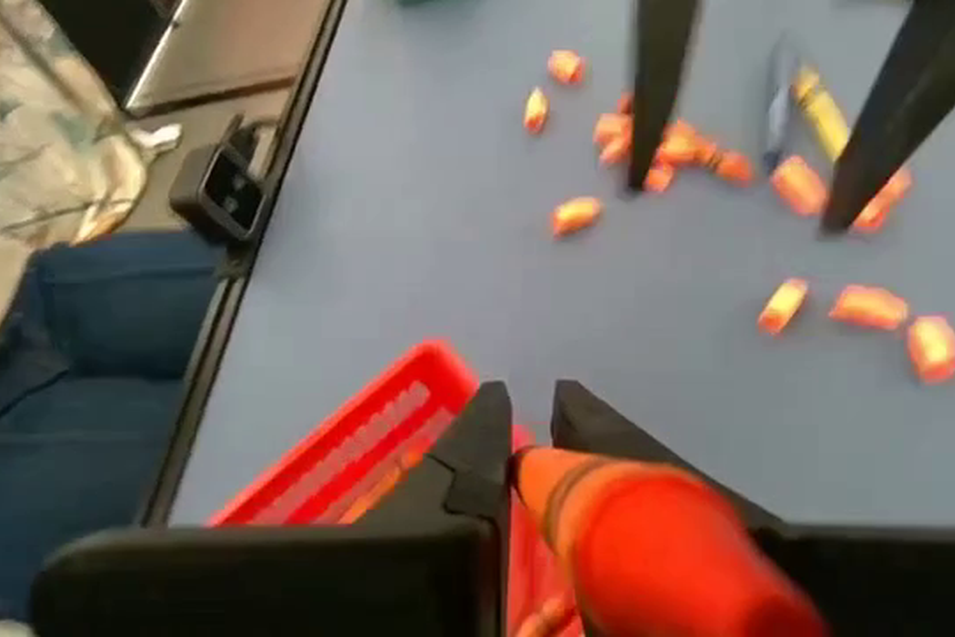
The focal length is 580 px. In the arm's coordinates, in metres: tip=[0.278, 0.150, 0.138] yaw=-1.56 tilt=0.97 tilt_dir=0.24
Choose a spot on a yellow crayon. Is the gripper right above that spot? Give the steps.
Yellow crayon: pixel (816, 99)
Going straight down, the gripper lands at: (620, 552)
Gap right in the image ≈ 0.126 m
Gap up in the image ≈ 0.208 m
Image right, in the arm's axes = (cos(yaw), sin(yaw)) = (cos(-1.56), sin(-1.56)) = (0.011, -1.000)
Image up, in the arm's axes = (-sin(yaw), cos(yaw)) = (1.000, 0.011)
Move = gap right × image right + gap up × image up = 0.126 × (0.011, -1.000) + 0.208 × (1.000, 0.011) = (0.209, -0.124) m
Target = tip + move = (0.278, 0.150) + (0.209, -0.124) = (0.487, 0.026) m
Distance to move = √(0.209² + (-0.124)²) = 0.243 m
Lined up (within 0.02 m)? 0.243 ≥ 0.02, so no
